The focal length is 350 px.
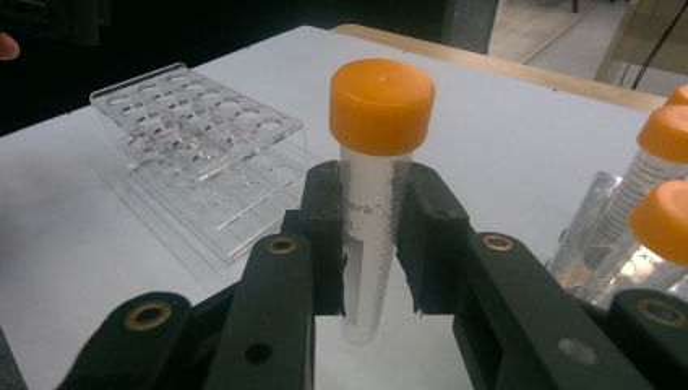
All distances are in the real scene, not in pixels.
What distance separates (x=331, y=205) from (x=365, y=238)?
0.016 m

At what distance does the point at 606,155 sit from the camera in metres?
0.307

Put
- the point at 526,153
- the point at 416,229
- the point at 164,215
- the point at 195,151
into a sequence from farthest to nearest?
1. the point at 526,153
2. the point at 164,215
3. the point at 195,151
4. the point at 416,229

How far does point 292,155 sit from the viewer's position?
0.324 meters

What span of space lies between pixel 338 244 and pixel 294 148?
0.264 metres

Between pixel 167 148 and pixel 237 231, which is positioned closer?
pixel 167 148

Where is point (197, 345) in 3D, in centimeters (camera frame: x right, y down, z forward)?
(-2.6, 2.7, 6.2)

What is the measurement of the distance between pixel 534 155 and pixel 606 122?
3.95 inches

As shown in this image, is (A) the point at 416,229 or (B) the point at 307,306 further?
(A) the point at 416,229

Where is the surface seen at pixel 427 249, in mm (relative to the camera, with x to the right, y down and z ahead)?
(18, 12, 78)

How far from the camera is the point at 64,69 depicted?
1.944ft

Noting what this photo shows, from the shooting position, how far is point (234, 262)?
9.36 inches

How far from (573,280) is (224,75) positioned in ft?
1.458

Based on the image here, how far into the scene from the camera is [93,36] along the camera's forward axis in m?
0.179

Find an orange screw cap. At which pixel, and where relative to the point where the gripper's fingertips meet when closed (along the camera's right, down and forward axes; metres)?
(382,104), offset (-0.002, -0.023, -0.049)

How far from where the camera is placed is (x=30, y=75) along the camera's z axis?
55.8 cm

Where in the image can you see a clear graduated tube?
(369,220)

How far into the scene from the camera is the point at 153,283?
227 millimetres

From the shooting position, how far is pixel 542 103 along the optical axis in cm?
37.6
